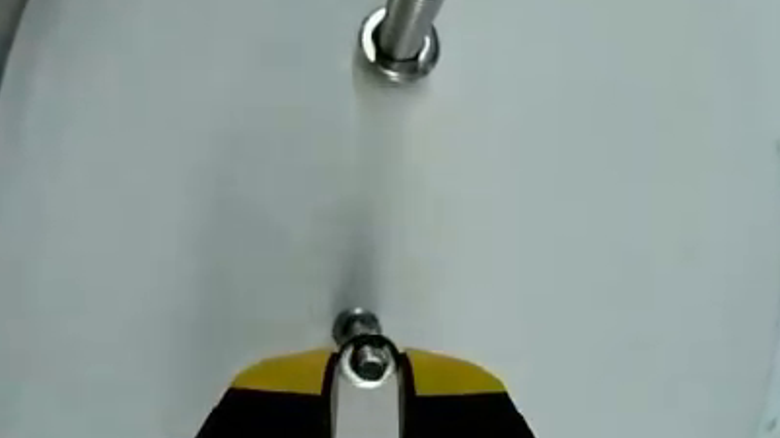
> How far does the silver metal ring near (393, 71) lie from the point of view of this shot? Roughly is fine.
0.17 meters
